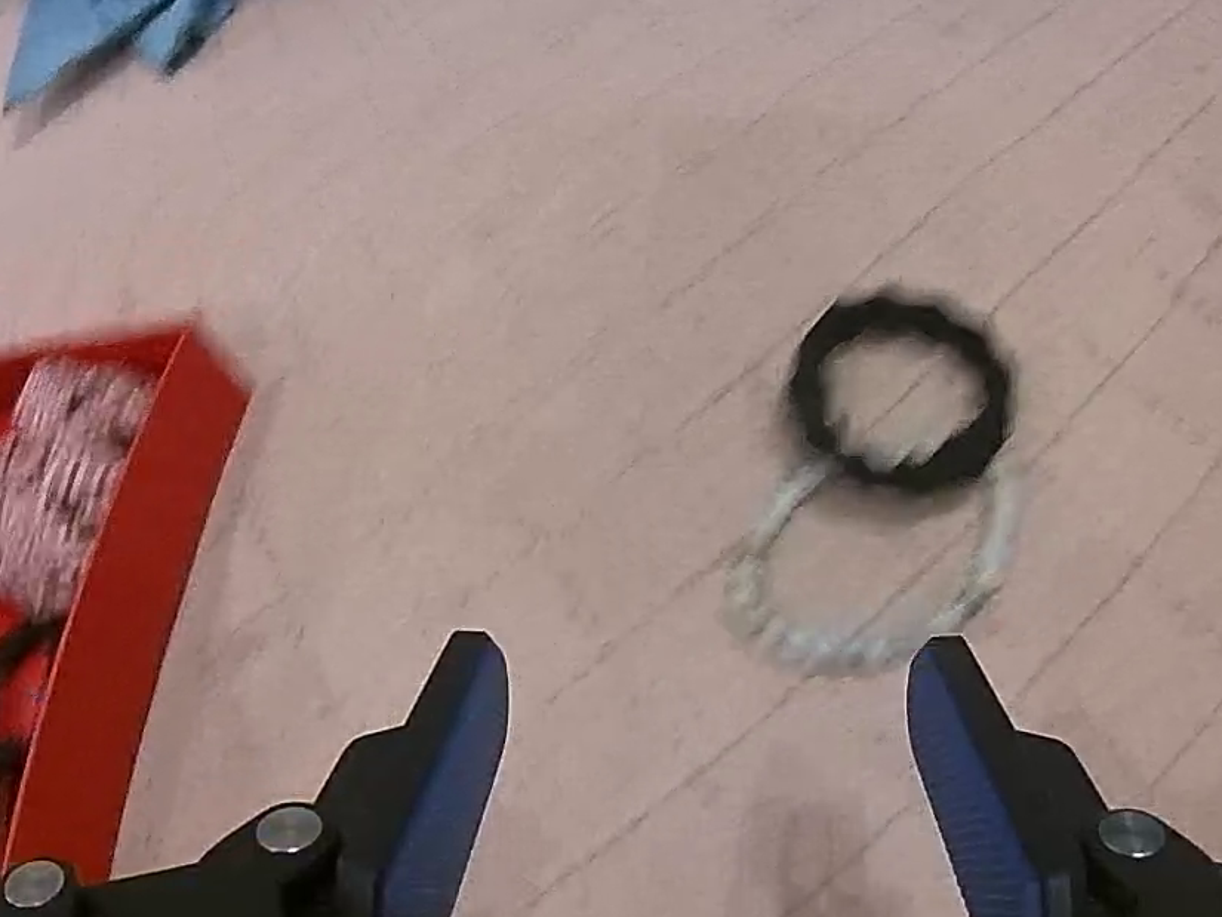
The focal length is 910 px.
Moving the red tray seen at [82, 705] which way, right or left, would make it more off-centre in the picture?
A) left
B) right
A
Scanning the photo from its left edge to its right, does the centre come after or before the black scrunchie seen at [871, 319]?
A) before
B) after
A
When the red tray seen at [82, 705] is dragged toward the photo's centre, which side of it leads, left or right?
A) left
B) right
B
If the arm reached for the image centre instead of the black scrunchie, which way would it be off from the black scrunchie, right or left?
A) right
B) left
B
